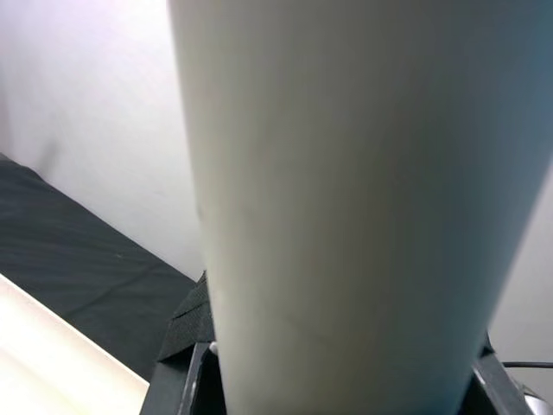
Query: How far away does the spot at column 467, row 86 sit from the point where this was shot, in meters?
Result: 0.044 m
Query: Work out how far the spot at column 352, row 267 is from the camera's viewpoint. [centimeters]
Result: 5.0 cm
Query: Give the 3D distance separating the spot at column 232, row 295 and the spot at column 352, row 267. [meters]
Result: 0.022 m
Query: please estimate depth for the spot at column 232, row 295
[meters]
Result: 0.060 m
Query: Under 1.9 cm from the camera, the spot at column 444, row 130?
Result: no
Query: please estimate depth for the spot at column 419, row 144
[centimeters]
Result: 4.5 cm
